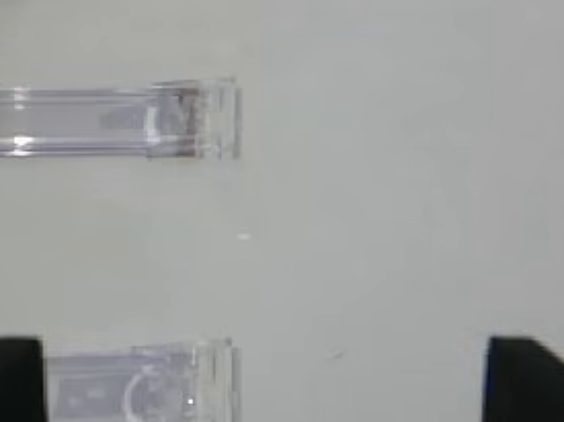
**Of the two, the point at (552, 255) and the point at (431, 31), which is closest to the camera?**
the point at (552, 255)

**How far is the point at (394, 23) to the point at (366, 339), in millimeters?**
160 millimetres

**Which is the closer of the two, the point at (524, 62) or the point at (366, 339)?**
the point at (366, 339)

